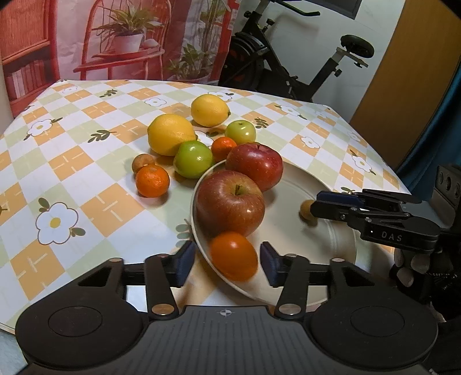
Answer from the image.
Sorting objects by depth in ascending order, with depth measured from the camera, which comes first, the orange at (x=232, y=254) or the lemon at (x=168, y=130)? Answer: the orange
After a quarter turn clockwise of the image, which of the lemon or the orange at (x=232, y=254) lies closer to the left edge? Answer: the orange
Which fits the blank to make this true, closer to or farther from: 'the lemon is ___ the camera than the orange at (x=232, y=254)'? Answer: farther from
Which border of the frame, left or right, lies furthest from the plate at (x=325, y=241)? Answer: left
Would the orange at (x=232, y=254) have a bigger row number than the lemon in an image array where row 0 is the top? Answer: yes
